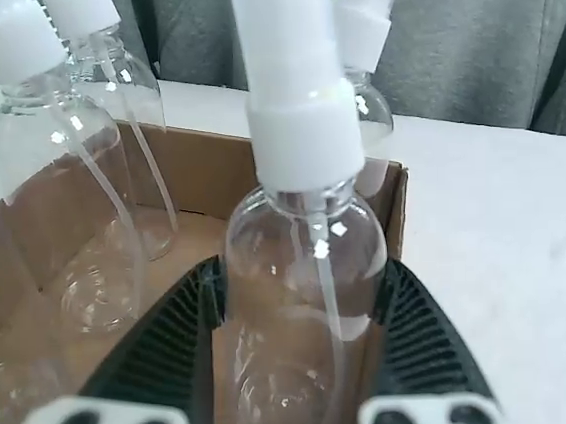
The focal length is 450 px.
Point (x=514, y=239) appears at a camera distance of 10.2 in.
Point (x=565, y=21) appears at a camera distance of 13.6 in.
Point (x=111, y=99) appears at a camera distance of 7.3 in.
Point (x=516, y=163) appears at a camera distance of 13.1 in.
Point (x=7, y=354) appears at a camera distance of 7.3 in.
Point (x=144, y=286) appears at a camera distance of 8.6 in.
